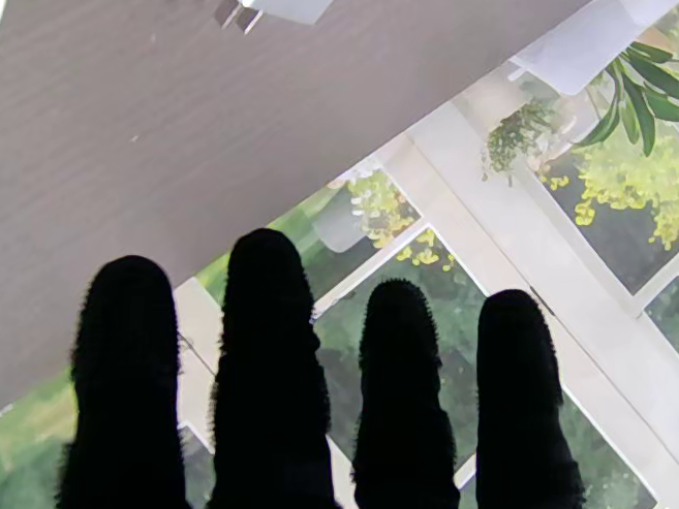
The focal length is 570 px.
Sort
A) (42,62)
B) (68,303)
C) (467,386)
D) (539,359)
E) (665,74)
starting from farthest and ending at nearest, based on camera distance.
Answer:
1. (665,74)
2. (467,386)
3. (68,303)
4. (42,62)
5. (539,359)

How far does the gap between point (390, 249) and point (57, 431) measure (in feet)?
1.111

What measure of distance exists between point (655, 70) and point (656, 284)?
0.257 m

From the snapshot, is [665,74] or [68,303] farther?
[665,74]

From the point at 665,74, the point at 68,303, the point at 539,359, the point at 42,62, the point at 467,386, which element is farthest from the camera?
the point at 665,74

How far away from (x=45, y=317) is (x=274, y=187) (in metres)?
0.180

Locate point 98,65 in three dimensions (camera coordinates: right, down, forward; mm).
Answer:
(-81, -64, 196)

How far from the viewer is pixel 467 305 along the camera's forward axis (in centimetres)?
56.7

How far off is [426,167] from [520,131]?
120 mm

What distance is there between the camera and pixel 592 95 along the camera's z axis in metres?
0.637

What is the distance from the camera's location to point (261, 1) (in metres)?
0.182

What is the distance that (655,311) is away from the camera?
607mm

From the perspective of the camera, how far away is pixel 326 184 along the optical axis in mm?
532

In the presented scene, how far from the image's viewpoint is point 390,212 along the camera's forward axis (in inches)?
22.39

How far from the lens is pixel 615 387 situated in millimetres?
581

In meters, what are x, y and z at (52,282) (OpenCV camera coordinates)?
(-0.155, 0.015, 0.312)

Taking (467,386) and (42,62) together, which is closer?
(42,62)

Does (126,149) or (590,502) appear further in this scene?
(590,502)

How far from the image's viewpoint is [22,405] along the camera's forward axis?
1.584 ft

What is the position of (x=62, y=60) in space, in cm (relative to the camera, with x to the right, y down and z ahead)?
(-8.7, -6.1, 18.3)

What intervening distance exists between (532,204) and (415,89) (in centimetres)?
21.0

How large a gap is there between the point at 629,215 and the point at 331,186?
13.40 inches

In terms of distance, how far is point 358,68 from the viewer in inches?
13.85
